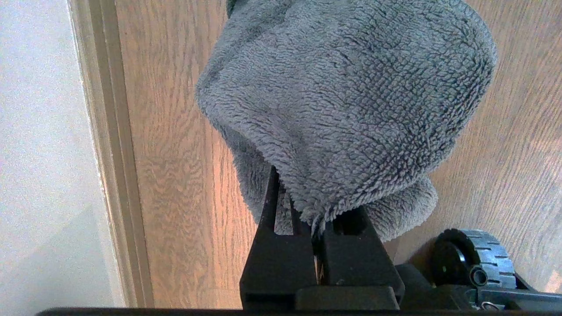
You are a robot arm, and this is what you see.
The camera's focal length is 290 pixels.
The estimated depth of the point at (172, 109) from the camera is 0.467 metres.
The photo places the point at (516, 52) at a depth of 0.422 metres.
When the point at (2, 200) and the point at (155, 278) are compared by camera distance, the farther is the point at (155, 278).
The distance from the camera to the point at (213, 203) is 0.548 metres.
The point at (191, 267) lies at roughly 0.622 metres from the camera.
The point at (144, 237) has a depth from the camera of 0.585 metres.
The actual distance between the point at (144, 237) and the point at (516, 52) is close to 0.729 metres.
